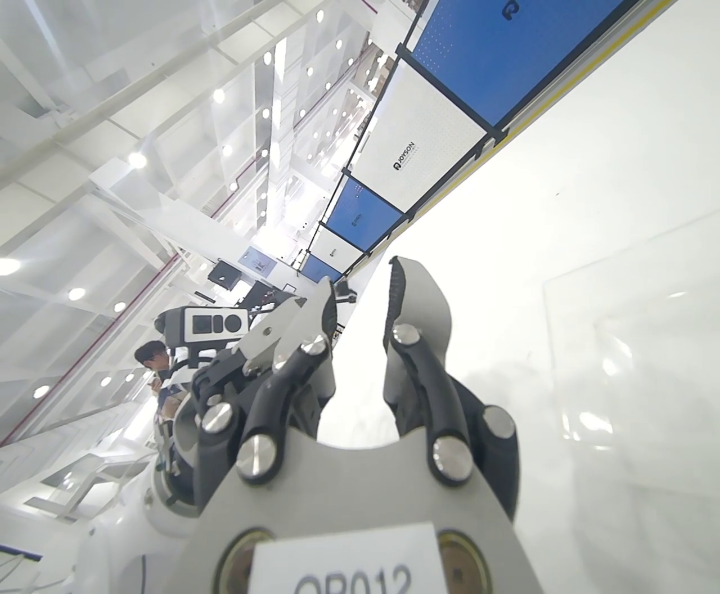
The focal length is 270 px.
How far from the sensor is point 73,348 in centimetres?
551.6

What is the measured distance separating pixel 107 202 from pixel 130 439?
18.471ft

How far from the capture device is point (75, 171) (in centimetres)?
381.6

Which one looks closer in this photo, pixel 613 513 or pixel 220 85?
pixel 613 513

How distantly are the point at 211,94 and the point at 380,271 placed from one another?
600.5 cm

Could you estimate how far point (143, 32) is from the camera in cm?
399.7

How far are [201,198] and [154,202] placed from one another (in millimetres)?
1698

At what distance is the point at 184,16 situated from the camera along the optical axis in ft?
14.03

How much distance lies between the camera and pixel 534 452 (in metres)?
0.15

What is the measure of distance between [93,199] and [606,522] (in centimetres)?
675.5

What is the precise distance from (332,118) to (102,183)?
17.582 ft

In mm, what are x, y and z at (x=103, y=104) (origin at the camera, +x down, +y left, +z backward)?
(-2825, 4119, -3909)

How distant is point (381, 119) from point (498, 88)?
887mm

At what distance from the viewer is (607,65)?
29.3 cm

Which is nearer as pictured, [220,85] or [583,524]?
[583,524]

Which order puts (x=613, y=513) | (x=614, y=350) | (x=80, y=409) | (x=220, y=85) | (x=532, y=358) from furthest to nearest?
(x=80, y=409) → (x=220, y=85) → (x=532, y=358) → (x=614, y=350) → (x=613, y=513)

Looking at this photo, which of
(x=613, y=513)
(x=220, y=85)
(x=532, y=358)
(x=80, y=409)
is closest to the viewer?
(x=613, y=513)

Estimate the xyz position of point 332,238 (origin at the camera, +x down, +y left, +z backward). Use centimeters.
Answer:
(-63.1, 43.6, -355.6)

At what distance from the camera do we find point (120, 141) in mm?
4025

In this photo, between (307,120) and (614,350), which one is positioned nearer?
(614,350)

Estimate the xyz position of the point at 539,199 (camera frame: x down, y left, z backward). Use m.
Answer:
(-0.093, -0.195, -0.283)

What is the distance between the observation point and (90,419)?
6.13 meters

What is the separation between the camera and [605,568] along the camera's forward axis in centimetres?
10.6
